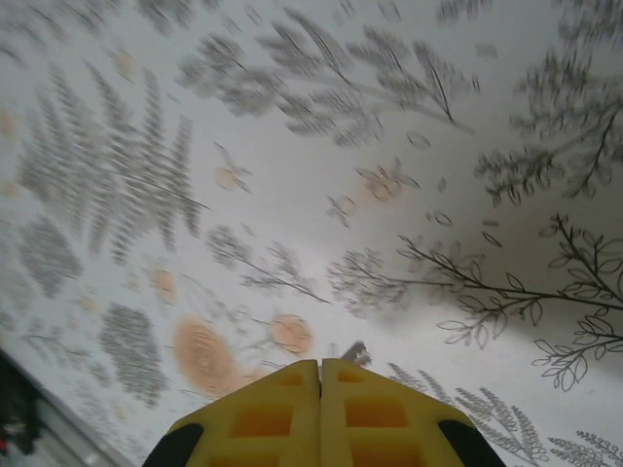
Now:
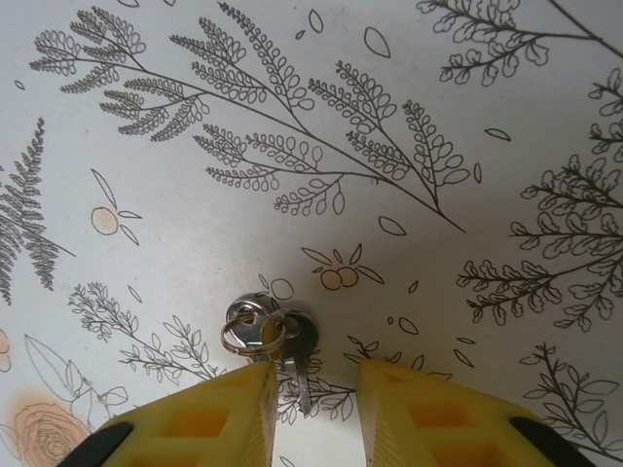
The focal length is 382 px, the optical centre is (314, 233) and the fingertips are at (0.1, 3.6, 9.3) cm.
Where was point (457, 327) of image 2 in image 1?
[481, 213]
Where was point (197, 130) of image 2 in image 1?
[279, 101]
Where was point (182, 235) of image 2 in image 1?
[275, 178]
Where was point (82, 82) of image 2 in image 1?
[208, 86]
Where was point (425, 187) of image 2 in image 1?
[438, 104]
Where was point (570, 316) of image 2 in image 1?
[575, 187]
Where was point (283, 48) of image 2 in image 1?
[327, 28]
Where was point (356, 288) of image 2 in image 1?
[399, 195]
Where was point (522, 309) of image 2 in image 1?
[532, 188]
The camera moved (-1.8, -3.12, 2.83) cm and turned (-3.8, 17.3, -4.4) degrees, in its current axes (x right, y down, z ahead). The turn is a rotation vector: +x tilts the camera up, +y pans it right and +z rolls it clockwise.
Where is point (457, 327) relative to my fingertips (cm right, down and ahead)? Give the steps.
Match in image 1: (481, 213)
Lens distortion: small
Corrected for the turn = (481, 213) rotated by (3.8, -17.3, 4.4) degrees = (359, 198)
Parallax in y = 198 − 327 = -129 px
Pixels from centre = 198 − 233 = -35 px
Depth = (focal length × move down − pixels from centre × move ahead) ÷ parallax = (382 × (-3.12) − (-35) × 2.83) ÷ (-129) = (-1191.84 − (-99.05)) ÷ (-129) = -1092.79 ÷ (-129) = 8.5 cm
Right of the camera = (x − centre x) × depth ÷ focal length = (457 − 314) × 8.5 ÷ 382 = 3.2 cm
Down from the camera = (y − centre y) × depth ÷ focal length = (327 − 233) × 8.5 ÷ 382 = 2.1 cm
Offset = (right, down, depth) − fingertips = (3.2, 2.1, 8.5) − (0.1, 3.6, 9.3) = (3.1, -1.5, -0.8) cm
Between the fingers? maybe
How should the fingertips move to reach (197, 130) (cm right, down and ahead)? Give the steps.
Match in image 1: (279, 101)
Lens distortion: small
Corrected for the turn = (279, 101) rotated by (3.8, -17.3, 4.4) degrees = (166, 53)
Parallax in y = 53 − 130 = -77 px
Pixels from centre = 53 − 233 = -180 px
Depth = (focal length × move down − pixels from centre × move ahead) ÷ parallax = (382 × (-3.12) − (-180) × 2.83) ÷ (-77) = (-1191.84 − (-509.4)) ÷ (-77) = -682.44 ÷ (-77) = 8.9 cm
Right of the camera = (x − centre x) × depth ÷ focal length = (197 − 314) × 8.9 ÷ 382 = -2.7 cm
Down from the camera = (y − centre y) × depth ÷ focal length = (130 − 233) × 8.9 ÷ 382 = -2.4 cm
Offset = (right, down, depth) − fingertips = (-2.7, -2.4, 8.9) − (0.1, 3.6, 9.3) = (-2.8, -6.0, -0.4) cm
Between the fingers? no
